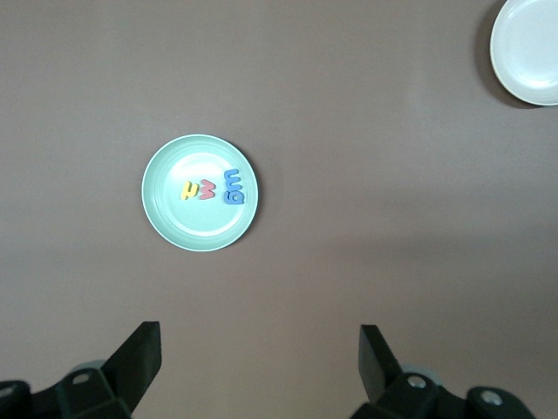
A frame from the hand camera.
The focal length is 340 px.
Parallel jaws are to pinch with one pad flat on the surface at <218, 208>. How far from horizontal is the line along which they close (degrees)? 88
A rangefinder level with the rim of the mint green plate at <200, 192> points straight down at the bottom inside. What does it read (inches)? 0.8
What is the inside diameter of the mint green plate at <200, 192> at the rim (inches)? 7.4
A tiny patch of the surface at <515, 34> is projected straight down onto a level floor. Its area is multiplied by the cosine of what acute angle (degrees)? 4
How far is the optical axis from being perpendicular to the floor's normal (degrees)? 83
